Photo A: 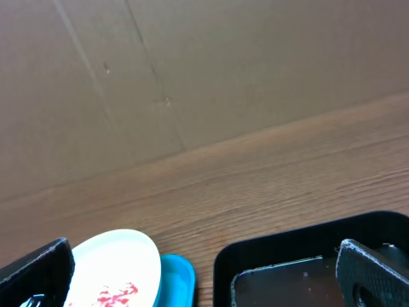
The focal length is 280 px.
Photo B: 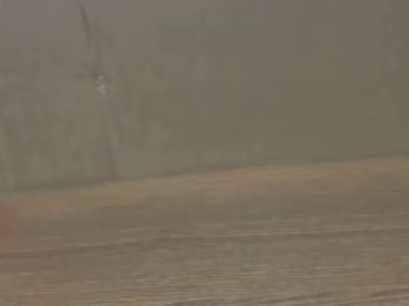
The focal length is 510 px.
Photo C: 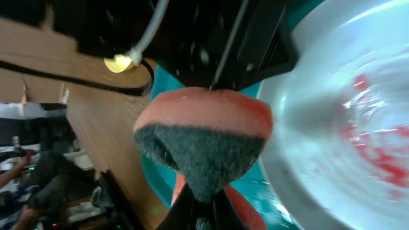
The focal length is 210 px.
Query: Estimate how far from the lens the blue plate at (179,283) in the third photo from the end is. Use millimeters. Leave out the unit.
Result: 315
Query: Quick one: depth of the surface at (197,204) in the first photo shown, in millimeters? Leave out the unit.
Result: 453
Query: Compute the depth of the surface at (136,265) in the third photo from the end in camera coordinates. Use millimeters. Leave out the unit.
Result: 344
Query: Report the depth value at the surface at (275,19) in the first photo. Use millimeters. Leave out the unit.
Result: 525
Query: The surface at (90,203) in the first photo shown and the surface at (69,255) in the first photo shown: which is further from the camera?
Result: surface at (90,203) in the first photo shown
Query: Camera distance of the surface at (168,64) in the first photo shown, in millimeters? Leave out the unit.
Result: 583
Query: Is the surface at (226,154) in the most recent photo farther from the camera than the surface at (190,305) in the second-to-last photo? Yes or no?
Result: no
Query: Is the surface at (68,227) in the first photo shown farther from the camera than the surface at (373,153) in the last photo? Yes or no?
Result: yes
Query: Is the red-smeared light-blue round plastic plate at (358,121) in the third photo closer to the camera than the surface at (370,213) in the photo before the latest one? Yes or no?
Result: yes
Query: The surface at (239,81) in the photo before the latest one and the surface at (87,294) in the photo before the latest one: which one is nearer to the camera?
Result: surface at (87,294) in the photo before the latest one
